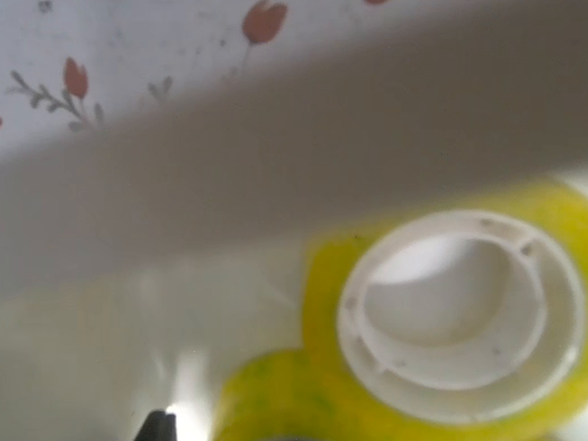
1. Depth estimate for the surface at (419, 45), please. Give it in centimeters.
~7.2cm.
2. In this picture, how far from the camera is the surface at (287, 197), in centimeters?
~8.2cm.
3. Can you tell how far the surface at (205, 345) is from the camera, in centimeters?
~9.2cm.
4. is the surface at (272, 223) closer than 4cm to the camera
No.
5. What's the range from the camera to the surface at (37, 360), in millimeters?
~101mm.
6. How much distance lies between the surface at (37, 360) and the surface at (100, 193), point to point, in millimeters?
~58mm.
